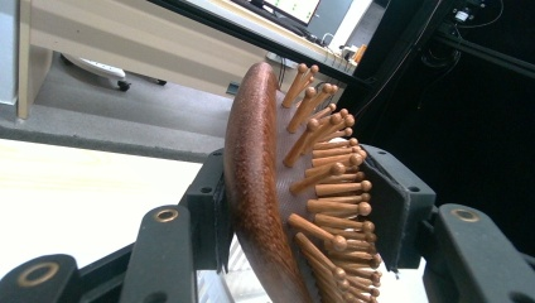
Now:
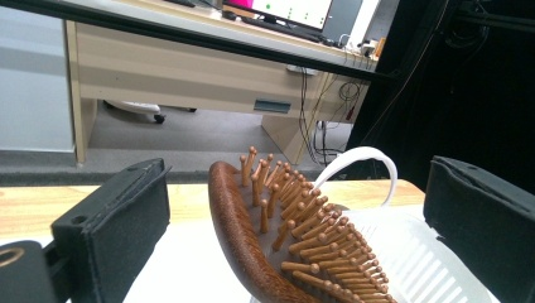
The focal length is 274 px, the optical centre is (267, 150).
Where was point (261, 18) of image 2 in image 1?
[249, 0]
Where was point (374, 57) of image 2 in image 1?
[353, 62]
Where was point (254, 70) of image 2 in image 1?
[232, 51]
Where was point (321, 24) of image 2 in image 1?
[307, 19]
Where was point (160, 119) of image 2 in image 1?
[124, 86]
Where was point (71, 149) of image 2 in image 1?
[11, 101]
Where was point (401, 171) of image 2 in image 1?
hidden
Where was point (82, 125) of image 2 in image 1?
[29, 77]
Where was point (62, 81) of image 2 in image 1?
[8, 21]
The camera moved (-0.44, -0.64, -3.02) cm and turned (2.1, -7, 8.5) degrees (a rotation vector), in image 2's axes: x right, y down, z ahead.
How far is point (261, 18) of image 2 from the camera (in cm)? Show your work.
Same point in image 1: (249, 0)
Lens distortion: small
Without the rotation = (249, 0) rotated by (-2.1, 7, -8.5) degrees = (262, 15)
Parallax in y = 15 - 18 = -3 px, too small to triangulate
Depth by eye ~ 152.2 cm
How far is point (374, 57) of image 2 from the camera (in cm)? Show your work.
Same point in image 1: (353, 62)
Lens distortion: small
Without the rotation = (353, 62) rotated by (-2.1, 7, -8.5) degrees = (376, 55)
Parallax in x = 376 - 374 = 2 px, too small to triangulate
Depth by eye ~ 153.3 cm
